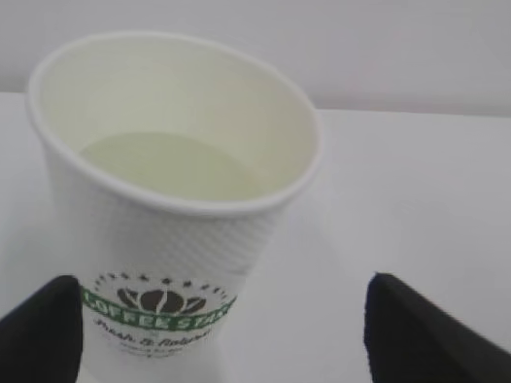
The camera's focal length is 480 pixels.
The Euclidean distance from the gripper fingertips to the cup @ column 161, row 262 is 20 mm.
